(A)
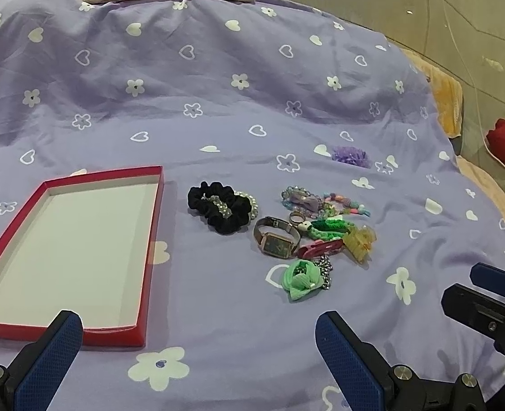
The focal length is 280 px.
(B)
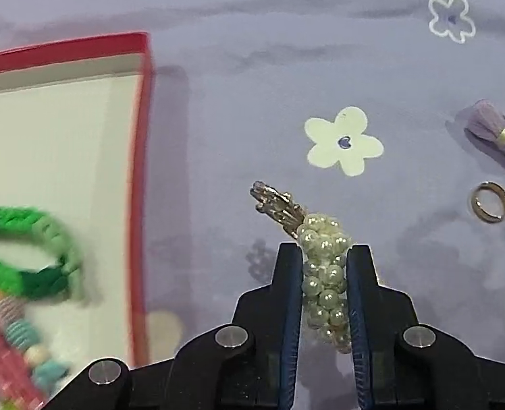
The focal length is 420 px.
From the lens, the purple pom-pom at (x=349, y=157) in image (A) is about 51.9 centimeters away.
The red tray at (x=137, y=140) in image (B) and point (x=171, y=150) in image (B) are 2.6 centimeters apart.
